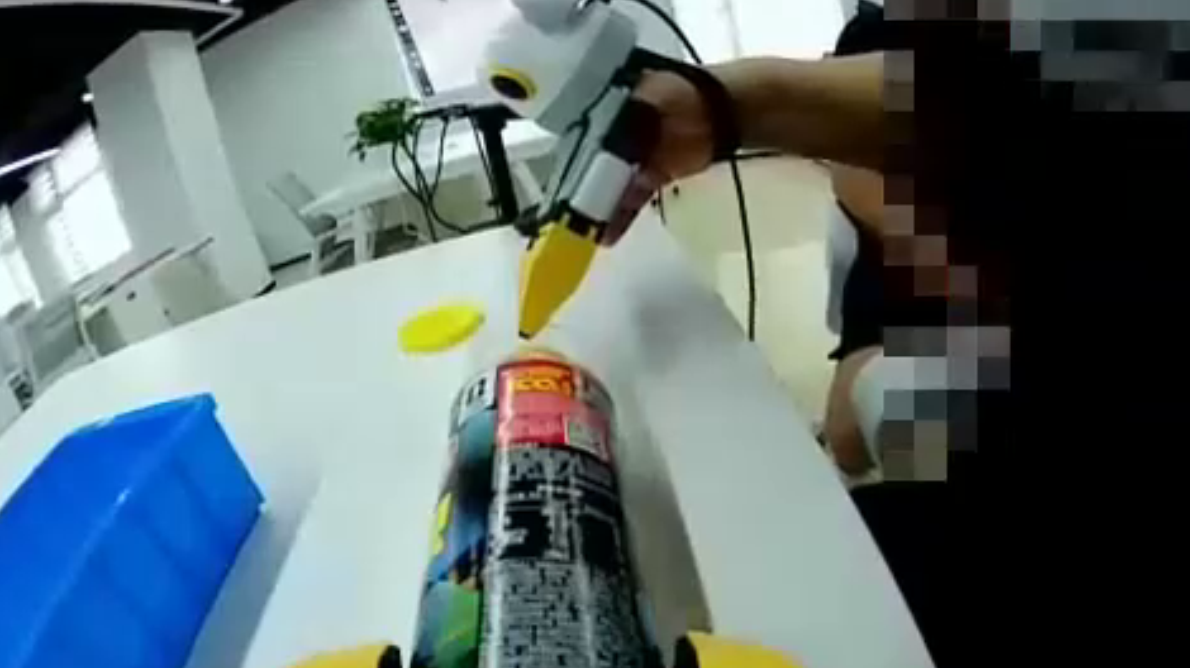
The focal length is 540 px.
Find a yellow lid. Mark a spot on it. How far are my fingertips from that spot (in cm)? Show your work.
Where the fingertips would meet: at (526, 597), depth ≈ 12.4 cm
Yellow lid: at (449, 325), depth ≈ 42.0 cm
Ahead = object depth - fingertip depth = 42.0 - 12.4 = 29.6 cm
Right of the fingertips ≈ -6.7 cm
Down from the fingertips ≈ -10.4 cm
Straight-line distance = √(ahead² + right² + down²) = √(29.6² + (-6.7)² + (-10.4)²) = 32.1 cm
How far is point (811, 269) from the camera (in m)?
2.109
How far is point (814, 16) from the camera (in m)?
3.120
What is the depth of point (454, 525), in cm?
12.7
